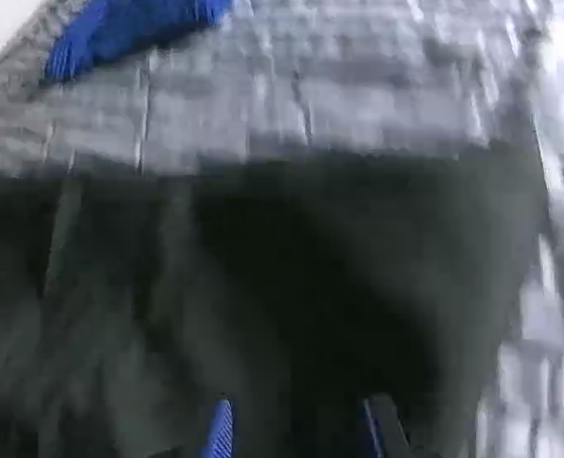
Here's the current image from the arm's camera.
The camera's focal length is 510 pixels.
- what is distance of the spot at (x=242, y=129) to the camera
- 30.6 cm
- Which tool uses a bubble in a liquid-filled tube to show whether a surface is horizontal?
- A spirit level
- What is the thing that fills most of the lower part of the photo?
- It looks like a piece of dark, soft fabric.
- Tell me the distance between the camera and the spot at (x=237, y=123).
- 31.2 cm
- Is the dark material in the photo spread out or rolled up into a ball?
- It is spread out over the surface.
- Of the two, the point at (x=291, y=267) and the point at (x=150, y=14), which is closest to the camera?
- the point at (x=291, y=267)
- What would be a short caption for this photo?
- Dark cloth on a grey patterned surface
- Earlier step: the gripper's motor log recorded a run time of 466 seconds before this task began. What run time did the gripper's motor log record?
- 466 seconds
